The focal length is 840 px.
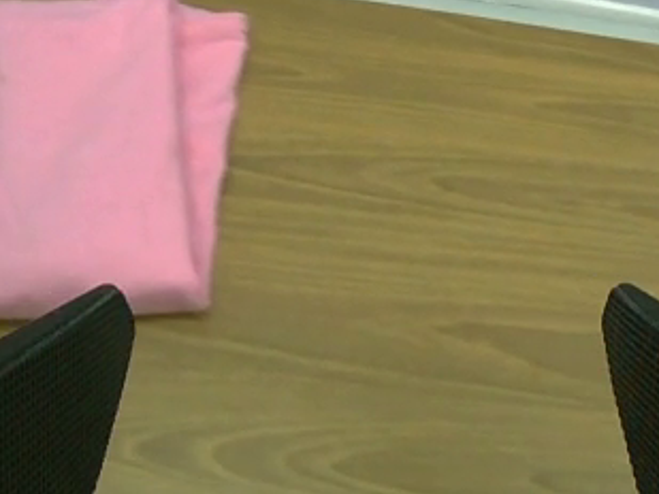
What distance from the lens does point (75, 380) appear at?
0.424ft

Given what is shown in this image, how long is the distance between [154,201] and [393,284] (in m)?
0.13

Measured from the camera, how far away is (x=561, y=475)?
40.3cm

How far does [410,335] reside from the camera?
43.6 cm

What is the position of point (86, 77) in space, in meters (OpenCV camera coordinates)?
(-0.134, -0.095, 0.471)

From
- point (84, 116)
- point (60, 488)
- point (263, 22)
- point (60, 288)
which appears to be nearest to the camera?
point (60, 488)

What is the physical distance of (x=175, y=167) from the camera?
17.43 inches

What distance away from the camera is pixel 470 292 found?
45.0cm

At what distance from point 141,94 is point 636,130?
30.2cm

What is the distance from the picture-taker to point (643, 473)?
5.04 inches

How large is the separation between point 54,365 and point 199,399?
0.30 m

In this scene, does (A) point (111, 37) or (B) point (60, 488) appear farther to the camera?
(A) point (111, 37)

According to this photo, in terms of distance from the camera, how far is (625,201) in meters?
0.49

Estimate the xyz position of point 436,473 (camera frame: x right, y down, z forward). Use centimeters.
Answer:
(5.1, 10.8, 40.1)

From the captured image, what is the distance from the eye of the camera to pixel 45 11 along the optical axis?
1.616 feet

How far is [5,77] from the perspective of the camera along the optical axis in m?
0.47

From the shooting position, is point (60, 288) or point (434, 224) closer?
point (60, 288)

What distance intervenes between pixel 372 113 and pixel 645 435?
15.64 inches

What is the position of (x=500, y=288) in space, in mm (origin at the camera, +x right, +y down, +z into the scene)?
(93, 22, 453)

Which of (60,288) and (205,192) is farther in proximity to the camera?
(205,192)

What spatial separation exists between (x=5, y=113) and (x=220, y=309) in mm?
158

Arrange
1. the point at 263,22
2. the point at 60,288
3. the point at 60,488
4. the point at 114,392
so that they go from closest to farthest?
the point at 60,488 → the point at 114,392 → the point at 60,288 → the point at 263,22

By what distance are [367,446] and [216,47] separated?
25.7cm
